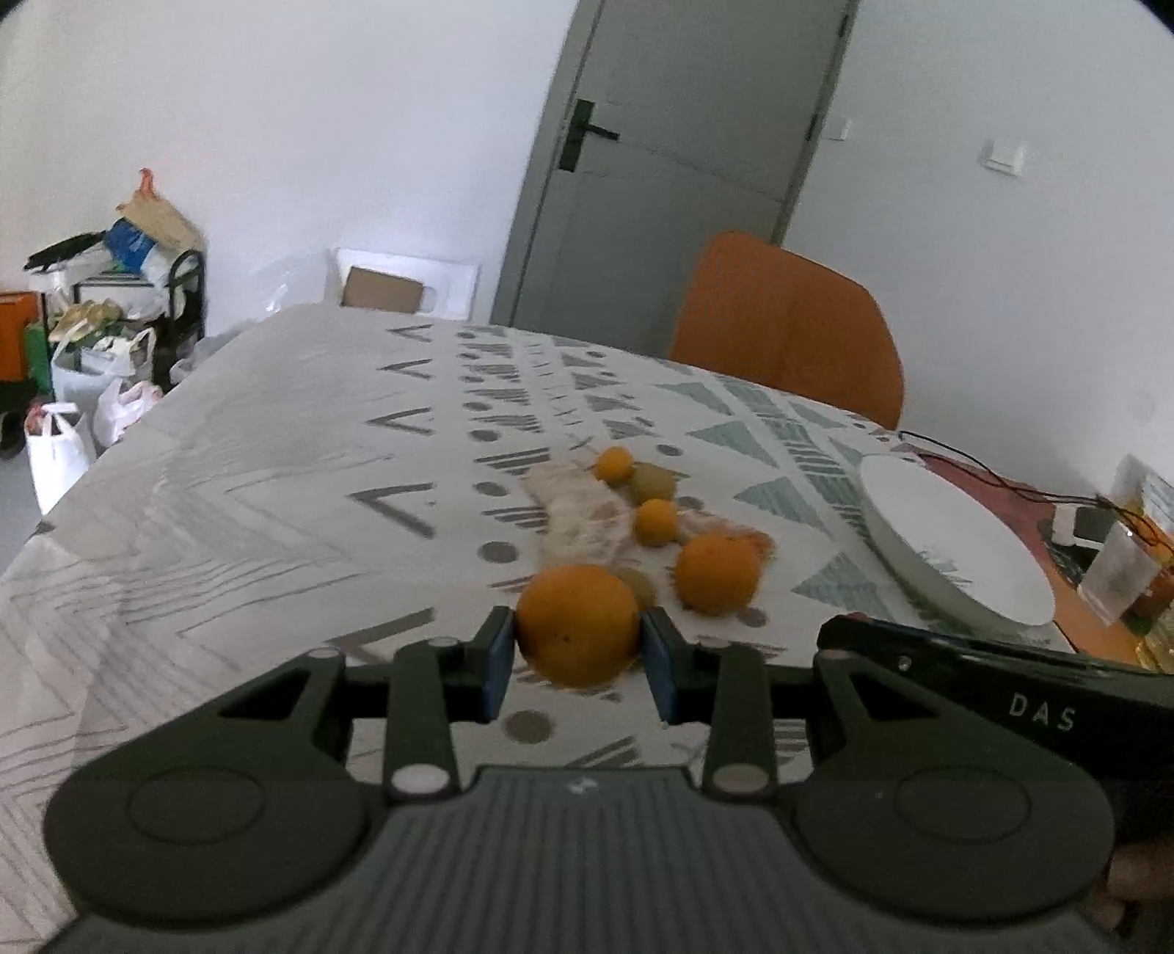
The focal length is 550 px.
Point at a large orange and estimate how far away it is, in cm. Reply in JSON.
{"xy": [577, 614], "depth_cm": 13.7}
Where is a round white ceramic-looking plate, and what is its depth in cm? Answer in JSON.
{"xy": [935, 534], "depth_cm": 39.9}
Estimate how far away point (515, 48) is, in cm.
119.3
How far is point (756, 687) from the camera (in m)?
0.085
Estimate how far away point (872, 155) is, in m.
1.207
